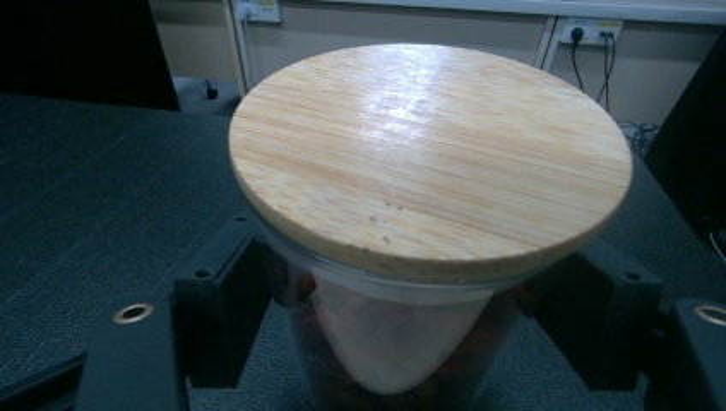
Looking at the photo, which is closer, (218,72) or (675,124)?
(675,124)

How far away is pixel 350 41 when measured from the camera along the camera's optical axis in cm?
139.1

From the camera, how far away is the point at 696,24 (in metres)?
1.181

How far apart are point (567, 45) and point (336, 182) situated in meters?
1.503

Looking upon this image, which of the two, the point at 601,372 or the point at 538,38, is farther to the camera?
the point at 538,38

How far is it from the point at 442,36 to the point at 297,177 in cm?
143.6

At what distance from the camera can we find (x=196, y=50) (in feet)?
5.022

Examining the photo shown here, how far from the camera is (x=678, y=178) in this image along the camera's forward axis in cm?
101.4

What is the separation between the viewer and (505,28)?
1282mm

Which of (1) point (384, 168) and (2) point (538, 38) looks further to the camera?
(2) point (538, 38)

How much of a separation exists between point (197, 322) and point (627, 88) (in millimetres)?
1653

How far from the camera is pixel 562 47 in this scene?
4.179 feet

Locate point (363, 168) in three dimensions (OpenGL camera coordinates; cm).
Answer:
(0.0, 0.6, -6.4)

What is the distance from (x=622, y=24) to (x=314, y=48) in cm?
105.8

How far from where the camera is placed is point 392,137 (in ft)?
0.231

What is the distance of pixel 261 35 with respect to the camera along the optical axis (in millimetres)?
1437

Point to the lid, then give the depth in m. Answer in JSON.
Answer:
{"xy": [428, 154], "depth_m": 0.067}

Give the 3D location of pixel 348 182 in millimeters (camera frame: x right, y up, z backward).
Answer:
(-2, 4, -61)
